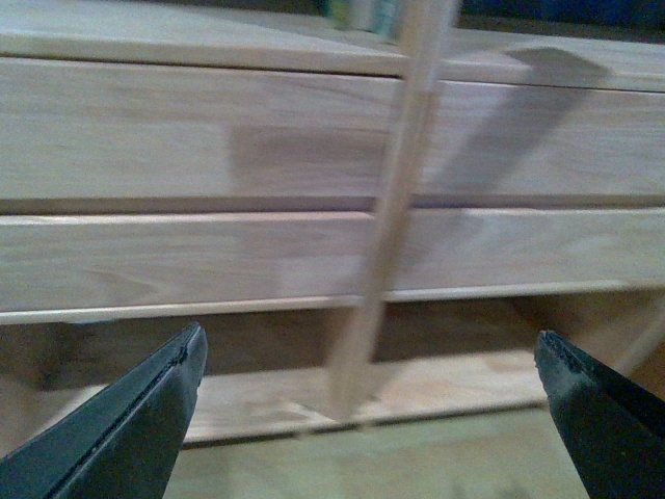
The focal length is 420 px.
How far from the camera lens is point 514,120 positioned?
45.4 centimetres

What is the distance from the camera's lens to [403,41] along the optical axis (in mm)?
387

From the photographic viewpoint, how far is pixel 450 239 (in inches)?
21.74

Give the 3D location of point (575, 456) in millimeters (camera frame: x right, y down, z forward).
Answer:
(52, 43, 87)

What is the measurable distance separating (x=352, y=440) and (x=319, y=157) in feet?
1.839

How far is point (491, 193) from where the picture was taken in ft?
1.709

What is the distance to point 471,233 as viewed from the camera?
0.552 metres

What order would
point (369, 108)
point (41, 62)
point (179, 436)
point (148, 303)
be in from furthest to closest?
point (148, 303) > point (369, 108) > point (41, 62) > point (179, 436)

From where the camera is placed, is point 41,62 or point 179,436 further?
point 41,62

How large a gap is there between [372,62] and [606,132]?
1.016 ft

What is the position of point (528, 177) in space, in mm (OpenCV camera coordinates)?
(243, -96, 512)

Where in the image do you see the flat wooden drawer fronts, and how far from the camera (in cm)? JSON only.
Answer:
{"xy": [187, 135], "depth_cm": 38.3}

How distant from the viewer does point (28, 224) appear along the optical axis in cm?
40.6

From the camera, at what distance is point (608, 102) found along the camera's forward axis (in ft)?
1.523

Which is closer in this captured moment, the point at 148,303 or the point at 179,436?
the point at 179,436

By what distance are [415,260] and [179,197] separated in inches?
12.23

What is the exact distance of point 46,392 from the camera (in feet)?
2.365

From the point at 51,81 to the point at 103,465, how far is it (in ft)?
1.213
